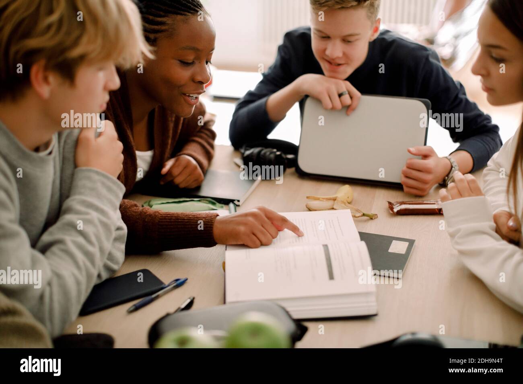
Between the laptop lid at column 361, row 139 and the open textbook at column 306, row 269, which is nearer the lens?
open textbook

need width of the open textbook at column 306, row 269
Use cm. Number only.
24

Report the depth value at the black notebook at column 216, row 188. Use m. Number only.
1.62

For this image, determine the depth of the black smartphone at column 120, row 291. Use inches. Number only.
49

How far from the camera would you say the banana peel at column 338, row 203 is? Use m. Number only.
1.51

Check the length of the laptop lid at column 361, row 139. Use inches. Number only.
11

